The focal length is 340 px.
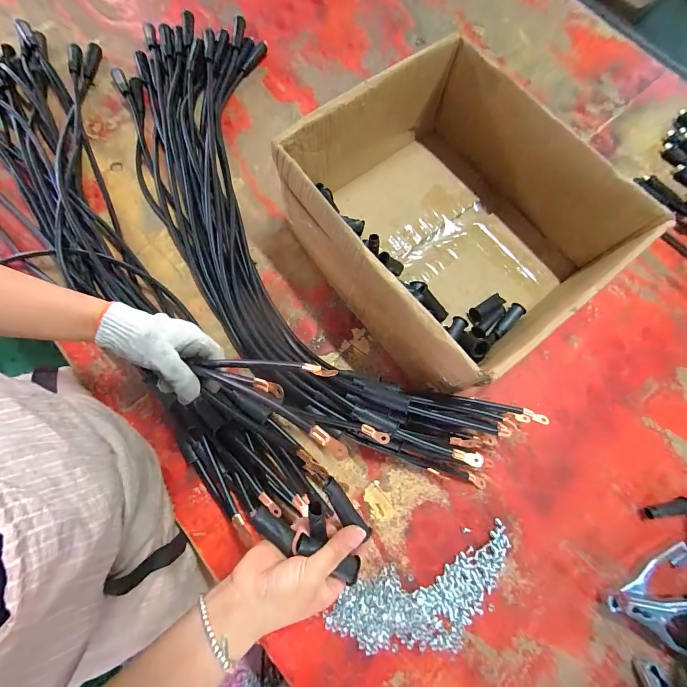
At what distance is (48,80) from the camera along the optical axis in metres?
0.621

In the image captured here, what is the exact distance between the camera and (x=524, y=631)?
45.8 centimetres

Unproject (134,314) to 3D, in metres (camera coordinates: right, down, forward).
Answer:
(-0.235, -0.034, 0.379)

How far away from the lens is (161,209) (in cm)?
59.3

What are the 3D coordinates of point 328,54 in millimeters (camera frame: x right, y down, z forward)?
(-32, -598, 689)

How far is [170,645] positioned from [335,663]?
28.5 cm

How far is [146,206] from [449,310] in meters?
0.549

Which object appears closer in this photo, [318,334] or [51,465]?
[51,465]

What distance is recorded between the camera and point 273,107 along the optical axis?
644mm

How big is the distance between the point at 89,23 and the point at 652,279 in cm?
119.7

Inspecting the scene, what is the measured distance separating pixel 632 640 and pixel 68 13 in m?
1.452

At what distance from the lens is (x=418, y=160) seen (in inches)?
24.60

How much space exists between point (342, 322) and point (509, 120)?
420mm

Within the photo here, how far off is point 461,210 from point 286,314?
0.354 m

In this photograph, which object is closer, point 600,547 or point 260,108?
point 600,547

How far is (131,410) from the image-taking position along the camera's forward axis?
511 millimetres

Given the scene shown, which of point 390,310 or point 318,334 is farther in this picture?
point 318,334

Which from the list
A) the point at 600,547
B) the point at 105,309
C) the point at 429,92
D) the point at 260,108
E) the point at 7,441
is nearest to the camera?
the point at 7,441

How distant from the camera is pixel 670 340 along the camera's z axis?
1.860ft

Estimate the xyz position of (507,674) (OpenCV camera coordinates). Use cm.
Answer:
(21.2, 42.7, 44.8)

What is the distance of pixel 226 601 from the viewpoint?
11.23 inches

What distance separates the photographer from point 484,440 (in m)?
0.503

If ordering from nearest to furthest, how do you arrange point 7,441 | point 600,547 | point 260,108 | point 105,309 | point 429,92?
point 7,441 → point 105,309 → point 600,547 → point 429,92 → point 260,108
